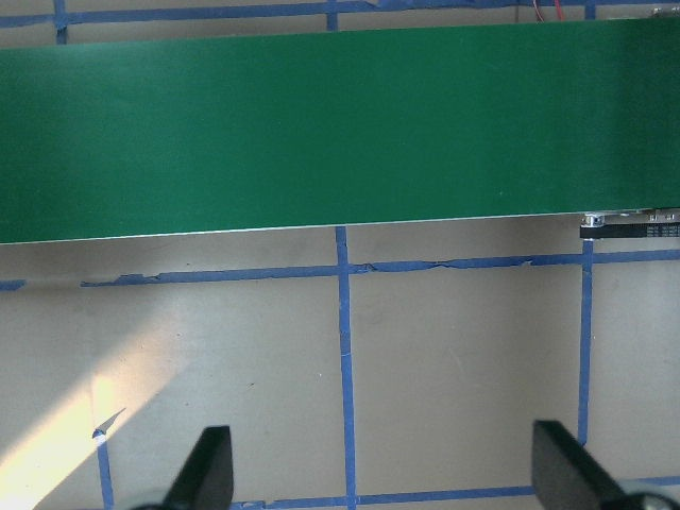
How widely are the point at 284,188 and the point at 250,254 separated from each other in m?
0.103

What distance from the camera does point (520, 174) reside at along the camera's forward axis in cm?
39.4

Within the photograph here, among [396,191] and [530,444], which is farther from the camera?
[530,444]

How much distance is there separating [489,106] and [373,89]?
0.092 metres

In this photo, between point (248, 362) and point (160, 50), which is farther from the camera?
point (248, 362)

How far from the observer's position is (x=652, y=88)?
38.9 centimetres

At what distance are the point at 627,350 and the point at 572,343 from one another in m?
0.057

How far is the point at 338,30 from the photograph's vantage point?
444mm

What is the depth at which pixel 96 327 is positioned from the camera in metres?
0.475

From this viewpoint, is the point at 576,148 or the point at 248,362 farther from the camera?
the point at 248,362

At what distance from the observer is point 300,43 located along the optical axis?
0.380 m

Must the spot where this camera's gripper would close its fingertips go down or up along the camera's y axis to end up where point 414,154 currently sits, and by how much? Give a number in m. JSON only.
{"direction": "up", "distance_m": 0.137}

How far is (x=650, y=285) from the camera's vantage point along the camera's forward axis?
482 mm

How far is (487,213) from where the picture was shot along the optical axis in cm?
39.6

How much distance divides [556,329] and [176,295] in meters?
0.371

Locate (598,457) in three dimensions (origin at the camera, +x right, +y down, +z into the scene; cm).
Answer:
(26.3, 20.8, 50.5)

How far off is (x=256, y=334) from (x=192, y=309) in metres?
0.065

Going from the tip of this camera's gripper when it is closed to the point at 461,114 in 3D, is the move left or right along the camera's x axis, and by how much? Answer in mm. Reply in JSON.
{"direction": "right", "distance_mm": 82}

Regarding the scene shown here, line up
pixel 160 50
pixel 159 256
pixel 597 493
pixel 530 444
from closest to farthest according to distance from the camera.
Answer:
pixel 597 493, pixel 160 50, pixel 159 256, pixel 530 444

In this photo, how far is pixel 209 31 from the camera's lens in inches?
17.42

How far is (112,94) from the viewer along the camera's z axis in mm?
380

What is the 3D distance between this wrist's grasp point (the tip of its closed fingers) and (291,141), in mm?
275

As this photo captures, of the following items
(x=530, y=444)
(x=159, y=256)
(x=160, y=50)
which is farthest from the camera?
(x=530, y=444)

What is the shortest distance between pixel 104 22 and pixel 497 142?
35.9 centimetres

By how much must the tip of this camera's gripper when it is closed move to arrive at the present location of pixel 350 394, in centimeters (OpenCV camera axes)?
(-0.4, 8.1, 32.9)

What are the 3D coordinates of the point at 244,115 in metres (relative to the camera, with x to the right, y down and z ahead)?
(-0.076, -0.109, 0.385)

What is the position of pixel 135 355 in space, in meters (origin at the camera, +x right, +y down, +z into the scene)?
(-0.201, 0.097, 0.480)
